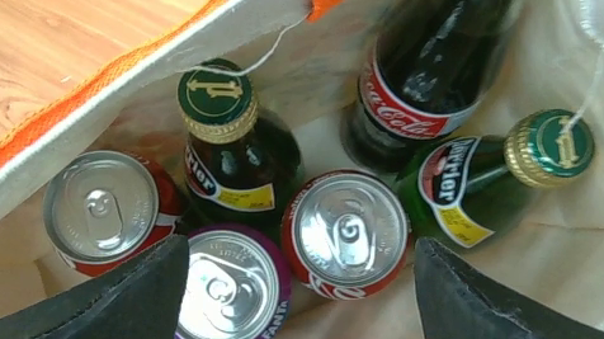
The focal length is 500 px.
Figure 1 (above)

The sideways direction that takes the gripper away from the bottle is left.
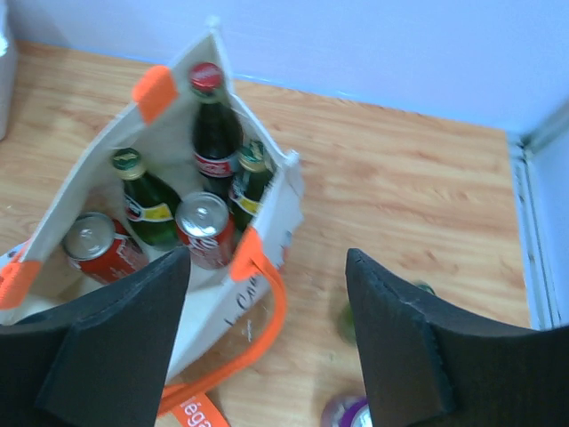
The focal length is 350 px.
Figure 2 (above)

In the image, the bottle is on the left.
